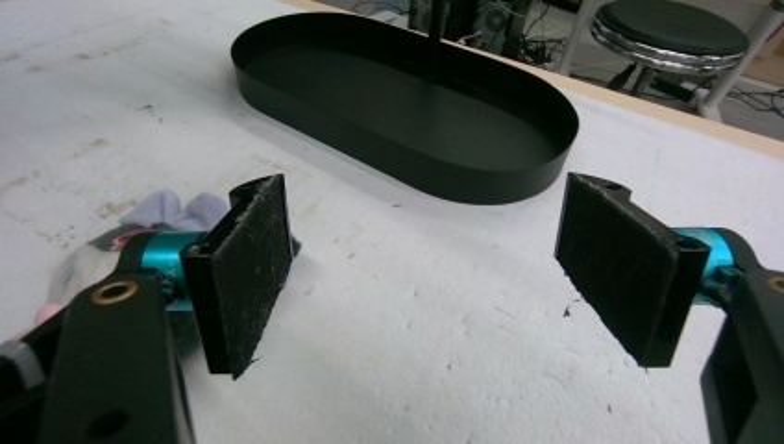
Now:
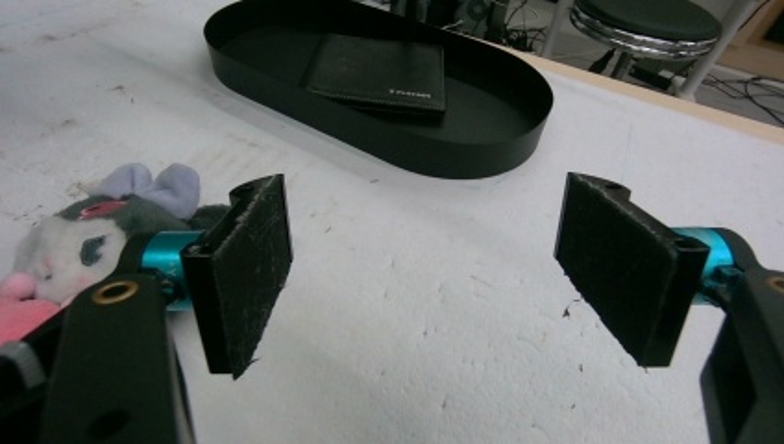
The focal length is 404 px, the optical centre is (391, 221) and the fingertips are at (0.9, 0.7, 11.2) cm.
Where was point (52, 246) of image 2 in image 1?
[86, 277]
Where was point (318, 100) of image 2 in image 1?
[341, 120]
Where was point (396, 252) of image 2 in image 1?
[420, 281]
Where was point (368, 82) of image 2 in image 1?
[389, 101]
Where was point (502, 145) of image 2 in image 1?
[527, 170]
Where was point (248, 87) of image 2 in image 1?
[272, 107]
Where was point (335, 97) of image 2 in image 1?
[356, 116]
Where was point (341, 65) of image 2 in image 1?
[362, 84]
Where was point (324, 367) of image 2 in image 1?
[347, 400]
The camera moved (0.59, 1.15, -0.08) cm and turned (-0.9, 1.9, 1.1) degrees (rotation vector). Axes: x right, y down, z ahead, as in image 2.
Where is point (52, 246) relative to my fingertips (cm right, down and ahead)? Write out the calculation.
Same point in image 1: (86, 277)
Lens distortion: small
Without the rotation = (86, 277) rotated by (0.9, -1.9, -1.1) degrees = (66, 278)
Disparity in y = 278 - 246 = 32 px
Pixels from centre = 278 - 221 = 57 px
Depth = (focal length · move down - pixels from centre · move ahead) / disparity = (404 · 1.15 - 57 · (-0.08)) / 32 = (464.6 - (-4.56)) / 32 = 469.16 / 32 = 14.7 cm
Right of the camera ≈ -12.5 cm
Down from the camera ≈ 0.9 cm
Offset = (right, down, depth) - fingertips = (-12.5, 0.9, 14.7) - (0.9, 0.7, 11.2) = (-13.4, 0.2, 3.5) cm
Between the fingers? no
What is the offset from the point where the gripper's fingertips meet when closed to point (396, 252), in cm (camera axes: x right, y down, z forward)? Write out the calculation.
Same point in image 1: (420, 281)
Lens distortion: small
Without the rotation = (420, 281) rotated by (0.9, -1.9, -1.1) degrees = (408, 274)
Disparity in y = 274 - 252 = 22 px
Pixels from centre = 274 - 221 = 53 px
Depth = (focal length · move down - pixels from centre · move ahead) / disparity = (404 · 1.15 - 53 · (-0.08)) / 22 = (464.6 - (-4.24)) / 22 = 468.84 / 22 = 21.3 cm
Right of the camera = (x - centre x) · depth / focal length = (396 - 391) · 21.3 / 404 = 0.3 cm
Down from the camera = (y - centre y) · depth / focal length = (252 - 221) · 21.3 / 404 = 1.6 cm
Offset = (right, down, depth) - fingertips = (0.3, 1.6, 21.3) - (0.9, 0.7, 11.2) = (-0.6, 0.9, 10.1) cm
Between the fingers? no
